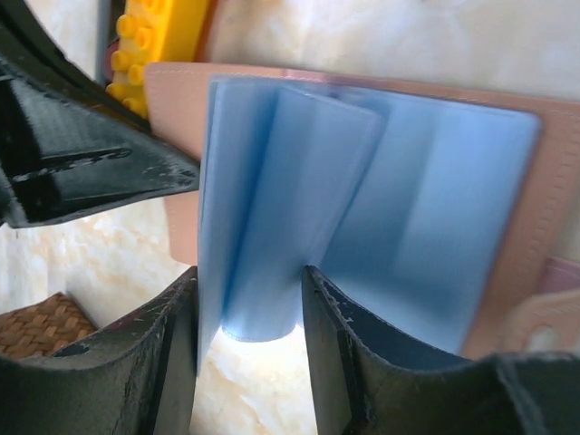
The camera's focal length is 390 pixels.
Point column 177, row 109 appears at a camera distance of 16.4 cm.
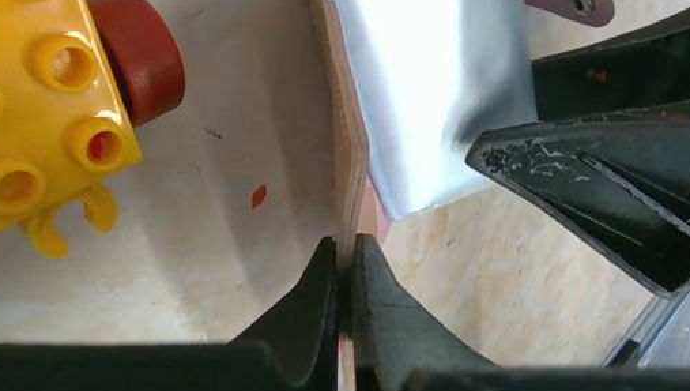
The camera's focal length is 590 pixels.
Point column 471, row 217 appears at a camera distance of 27.7 cm.
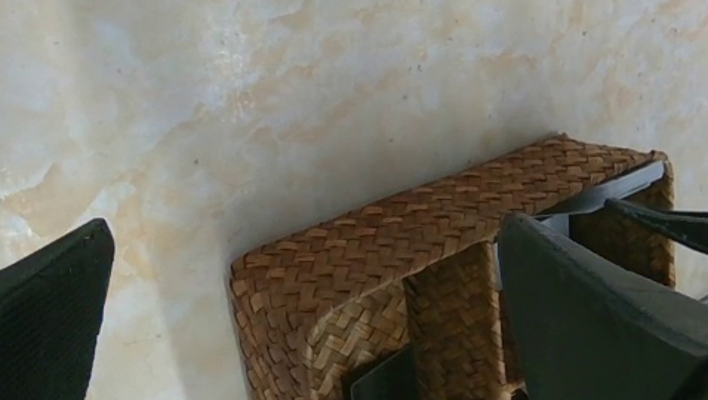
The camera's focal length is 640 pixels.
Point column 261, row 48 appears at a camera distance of 31.4 cm.
